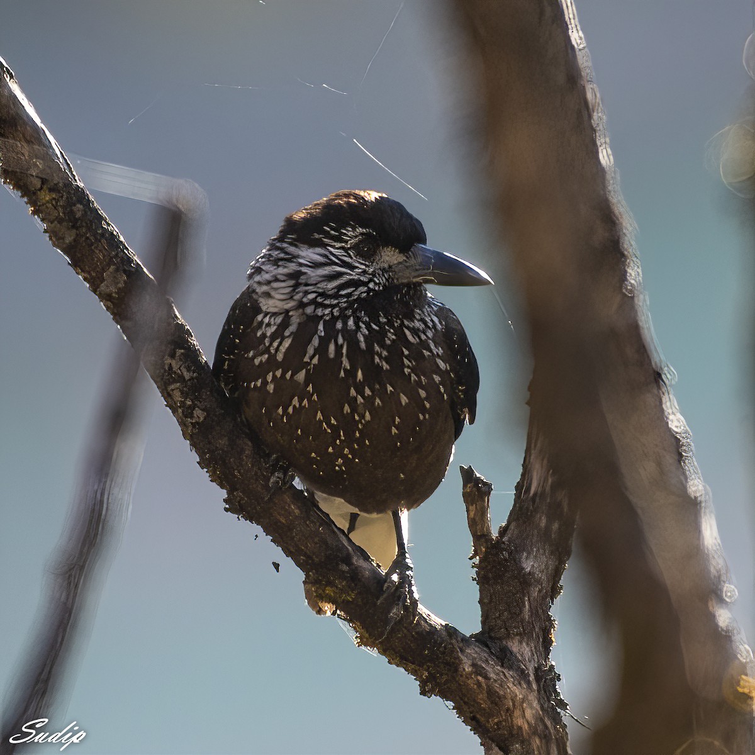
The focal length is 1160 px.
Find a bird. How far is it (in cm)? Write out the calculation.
Position in the image: (355, 365)
Endpoints: (331, 195), (394, 585)
Apparent size = sqrt((394 - 331)^2 + (585 - 195)^2) = 395 px
Real size: about 15.8 cm
Depth = focal length * real size / apparent size = 1160 * 15.8 / 395 = 46.4 cm
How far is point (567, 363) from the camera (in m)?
0.271
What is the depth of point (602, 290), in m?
0.273
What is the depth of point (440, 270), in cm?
46.2
